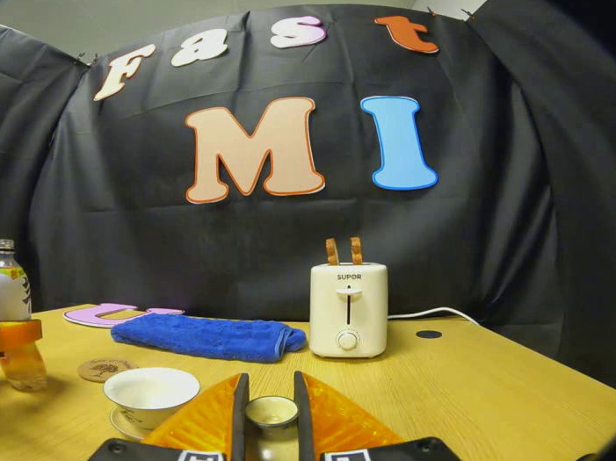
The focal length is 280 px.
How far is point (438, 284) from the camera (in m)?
0.641
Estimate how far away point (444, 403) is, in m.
0.232
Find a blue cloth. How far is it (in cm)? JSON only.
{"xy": [251, 341], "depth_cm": 47.6}
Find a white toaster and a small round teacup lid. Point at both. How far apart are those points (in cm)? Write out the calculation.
White toaster: pixel (349, 285), depth ≈ 42.3 cm
Small round teacup lid: pixel (99, 369), depth ≈ 34.9 cm
Offset across the image ≈ 42.5 cm
Depth offset = 42.3 − 34.9 = 7.4 cm
Distance = √(offset across the image² + depth offset²) = √(42.5² + 7.4²) = 43.1 cm
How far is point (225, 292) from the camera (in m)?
0.820
